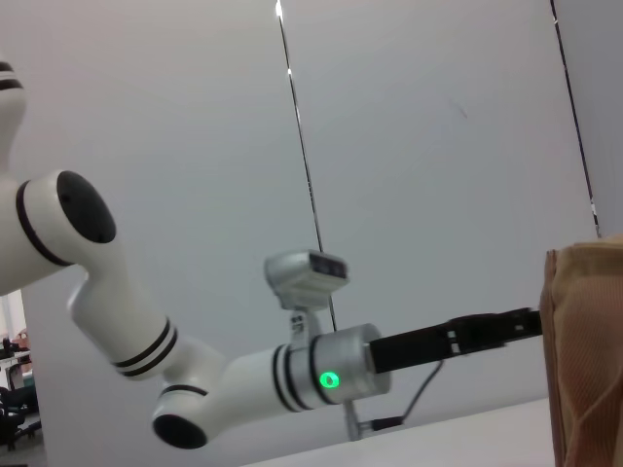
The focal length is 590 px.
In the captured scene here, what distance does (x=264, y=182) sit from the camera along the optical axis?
2.699 ft

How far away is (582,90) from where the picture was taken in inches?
33.46

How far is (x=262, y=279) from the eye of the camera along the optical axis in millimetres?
816

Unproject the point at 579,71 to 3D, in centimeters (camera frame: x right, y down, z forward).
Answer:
(37.3, -23.4, 85.0)

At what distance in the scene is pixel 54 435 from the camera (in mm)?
778

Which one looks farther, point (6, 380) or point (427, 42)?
point (6, 380)

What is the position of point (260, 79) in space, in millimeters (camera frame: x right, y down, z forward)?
(-81, -219, 829)

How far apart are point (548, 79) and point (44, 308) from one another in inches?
30.41

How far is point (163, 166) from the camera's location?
81.1 cm

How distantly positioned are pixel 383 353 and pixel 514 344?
450 mm

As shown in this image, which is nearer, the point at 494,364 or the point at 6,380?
the point at 494,364

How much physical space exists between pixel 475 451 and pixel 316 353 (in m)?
0.34

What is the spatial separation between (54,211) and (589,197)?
737 mm

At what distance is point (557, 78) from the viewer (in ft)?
2.84

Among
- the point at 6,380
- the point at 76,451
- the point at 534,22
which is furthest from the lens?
the point at 6,380

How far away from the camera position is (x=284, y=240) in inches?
32.35

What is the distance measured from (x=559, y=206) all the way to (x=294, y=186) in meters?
0.38

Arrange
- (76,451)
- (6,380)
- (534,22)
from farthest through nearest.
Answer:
(6,380) → (534,22) → (76,451)

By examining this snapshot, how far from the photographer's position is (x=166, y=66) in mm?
819

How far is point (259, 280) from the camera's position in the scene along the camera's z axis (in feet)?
2.68

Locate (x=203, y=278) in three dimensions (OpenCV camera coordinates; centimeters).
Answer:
(-15.7, 6.0, 80.9)

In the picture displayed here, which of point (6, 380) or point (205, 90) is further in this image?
point (6, 380)

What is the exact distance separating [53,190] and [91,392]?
469mm
